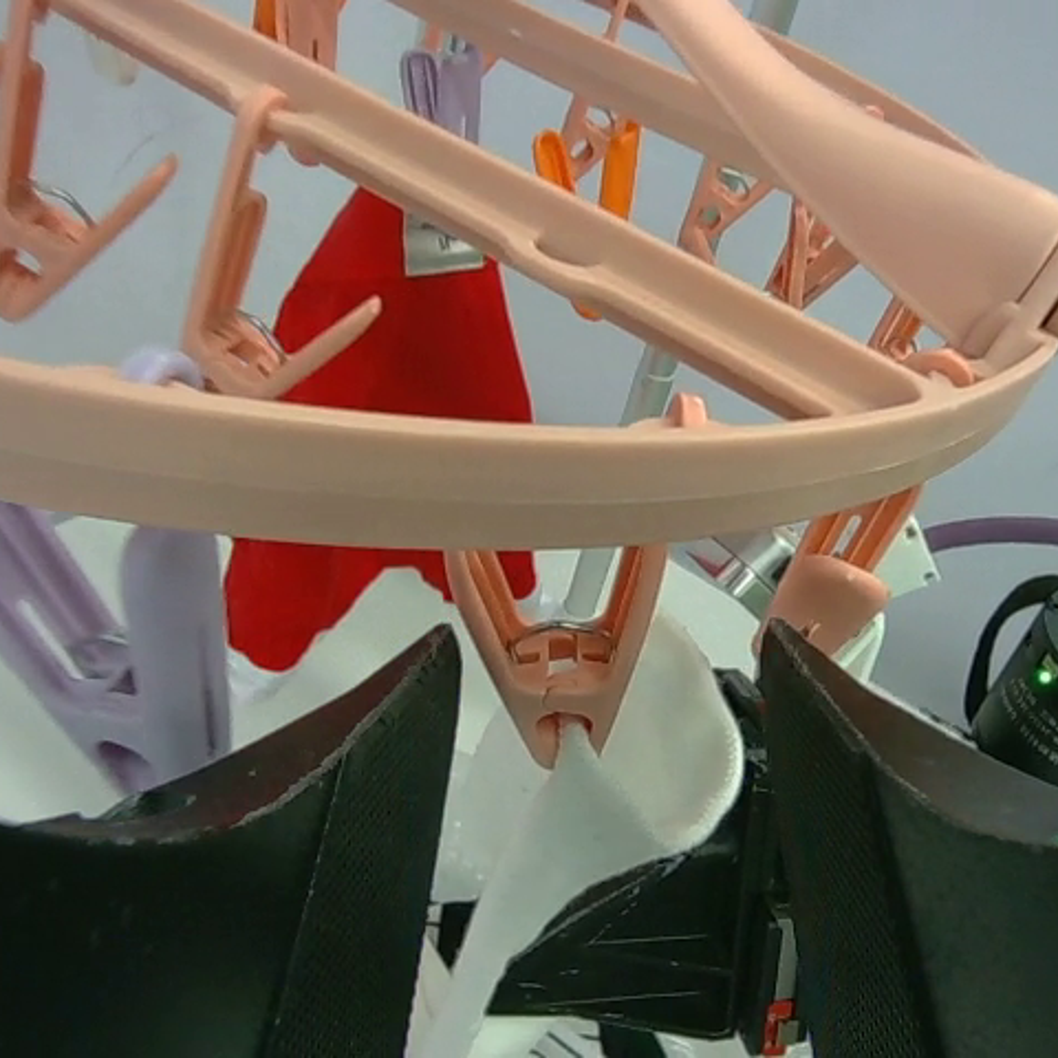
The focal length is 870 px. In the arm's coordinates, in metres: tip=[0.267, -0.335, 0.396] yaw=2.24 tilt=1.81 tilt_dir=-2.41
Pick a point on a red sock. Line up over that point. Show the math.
Red sock: at (437, 353)
Spot straight below the gripper: (604, 640)
Error right in the picture ≈ -0.053 m
Error up in the picture ≈ 0.182 m
Picture right, in the arm's axes = (cos(yaw), sin(yaw)) = (cos(2.24), sin(2.24)) = (-0.620, 0.784)
Picture up, in the arm's axes = (-sin(yaw), cos(yaw)) = (-0.784, -0.620)
Move = error right × picture right + error up × picture up = -0.053 × (-0.620, 0.784) + 0.182 × (-0.784, -0.620) = (-0.110, -0.154) m
Target = tip + move = (0.267, -0.335) + (-0.110, -0.154) = (0.157, -0.489) m
Distance to move = √((-0.110)² + (-0.154)²) = 0.189 m
Lined up before moving (within 0.02 m)? 0.189 ≥ 0.02, so no
